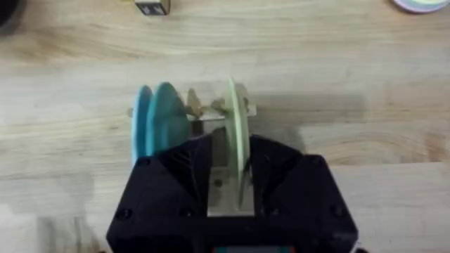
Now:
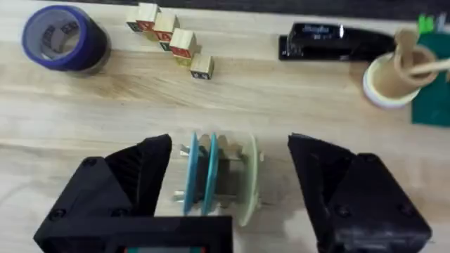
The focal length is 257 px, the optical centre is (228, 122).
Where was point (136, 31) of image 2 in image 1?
out of view
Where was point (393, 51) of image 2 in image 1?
out of view
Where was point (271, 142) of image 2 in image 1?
[265, 88]
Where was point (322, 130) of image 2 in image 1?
[332, 60]
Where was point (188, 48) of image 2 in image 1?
out of view
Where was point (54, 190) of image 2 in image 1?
out of view
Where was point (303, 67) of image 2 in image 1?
out of view
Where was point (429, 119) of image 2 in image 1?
out of view
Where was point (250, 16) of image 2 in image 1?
out of view
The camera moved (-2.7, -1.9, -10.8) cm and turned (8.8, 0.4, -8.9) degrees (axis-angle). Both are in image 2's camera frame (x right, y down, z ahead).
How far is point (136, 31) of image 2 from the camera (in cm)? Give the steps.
Match in image 1: out of view, so can't triangulate
Estimated depth ≈ 45.5 cm
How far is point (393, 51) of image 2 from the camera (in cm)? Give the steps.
Match in image 1: out of view, so can't triangulate
Estimated depth ≈ 40.2 cm
